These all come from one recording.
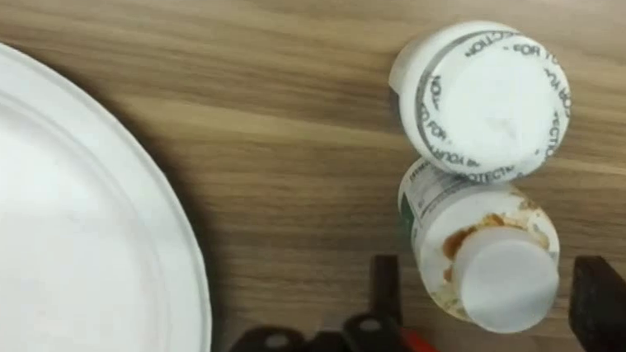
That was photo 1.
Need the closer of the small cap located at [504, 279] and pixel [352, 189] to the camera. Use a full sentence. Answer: The nearer to the camera, of the small cap located at [504, 279] and pixel [352, 189], is the small cap located at [504, 279].
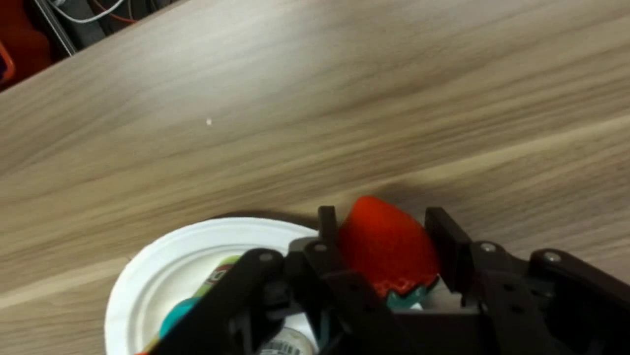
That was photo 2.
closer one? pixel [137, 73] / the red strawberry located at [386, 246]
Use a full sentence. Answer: In the comparison between pixel [137, 73] and the red strawberry located at [386, 246], the closer to the camera is the red strawberry located at [386, 246].
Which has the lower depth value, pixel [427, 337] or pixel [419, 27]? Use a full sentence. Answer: When pixel [427, 337] and pixel [419, 27] are compared by distance to the camera, the closer is pixel [427, 337].
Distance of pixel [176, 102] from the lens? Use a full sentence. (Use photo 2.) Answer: Measured from the camera, pixel [176, 102] is 0.198 metres away.
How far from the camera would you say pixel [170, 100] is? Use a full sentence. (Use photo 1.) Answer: From the lens, pixel [170, 100] is about 0.244 metres away.
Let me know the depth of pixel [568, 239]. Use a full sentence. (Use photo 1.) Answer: The range from the camera to pixel [568, 239] is 0.246 metres.
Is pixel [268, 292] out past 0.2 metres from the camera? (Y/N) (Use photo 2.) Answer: N.
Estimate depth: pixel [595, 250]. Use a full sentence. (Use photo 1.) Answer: The z-distance from the camera to pixel [595, 250] is 0.246 metres.
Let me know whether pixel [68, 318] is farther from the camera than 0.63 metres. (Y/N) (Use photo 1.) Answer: N.
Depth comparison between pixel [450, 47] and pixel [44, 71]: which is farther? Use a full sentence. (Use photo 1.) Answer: In terms of distance to the camera, between pixel [450, 47] and pixel [44, 71] the larger belongs to pixel [44, 71].
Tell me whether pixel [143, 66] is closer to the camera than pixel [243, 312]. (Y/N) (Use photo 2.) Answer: N.
